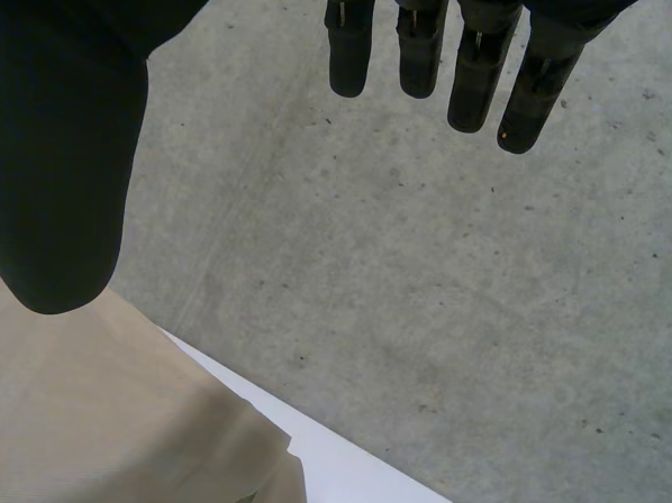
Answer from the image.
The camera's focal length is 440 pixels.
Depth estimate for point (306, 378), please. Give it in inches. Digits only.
27.9

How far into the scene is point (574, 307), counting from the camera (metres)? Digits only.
0.639

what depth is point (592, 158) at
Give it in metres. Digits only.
0.622

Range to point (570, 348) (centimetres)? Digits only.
64.4

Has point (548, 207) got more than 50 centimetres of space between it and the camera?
yes

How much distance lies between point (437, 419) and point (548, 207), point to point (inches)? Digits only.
14.1

